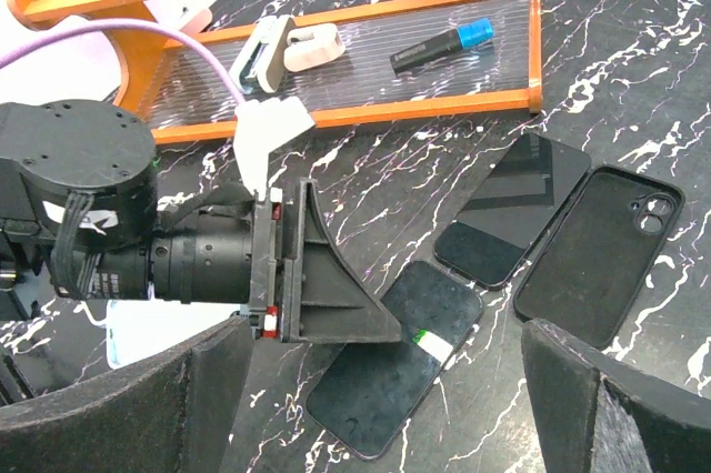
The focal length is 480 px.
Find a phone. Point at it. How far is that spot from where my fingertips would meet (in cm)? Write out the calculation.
Where the fingertips would meet: at (384, 328), depth ≈ 14.9 cm
Phone: at (364, 399), depth ≈ 35.5 cm
Ahead = object depth - fingertip depth = 35.5 - 14.9 = 20.6 cm
Right of the fingertips ≈ -2.5 cm
Down from the fingertips ≈ 7.6 cm
Distance = √(ahead² + right² + down²) = √(20.6² + (-2.5)² + 7.6²) = 22.1 cm
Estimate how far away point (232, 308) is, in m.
0.429
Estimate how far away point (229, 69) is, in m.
0.564
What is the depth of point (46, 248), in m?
0.258
